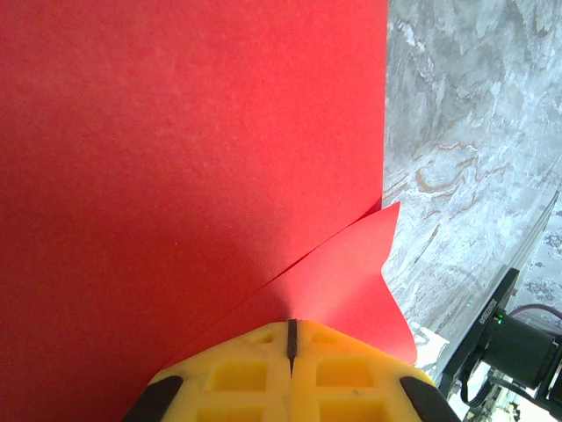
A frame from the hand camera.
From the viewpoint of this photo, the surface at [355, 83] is 3.1 inches away.
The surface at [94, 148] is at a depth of 1.8 inches.
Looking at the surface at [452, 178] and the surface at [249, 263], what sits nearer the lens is the surface at [249, 263].
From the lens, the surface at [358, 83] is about 3.1 inches away.
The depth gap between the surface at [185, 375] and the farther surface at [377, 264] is 2.2 inches.
